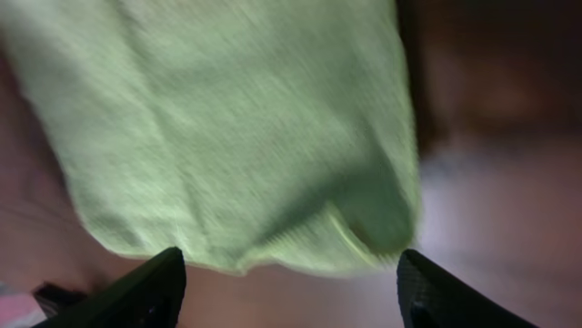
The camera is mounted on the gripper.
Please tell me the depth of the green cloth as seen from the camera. About 6.4 inches
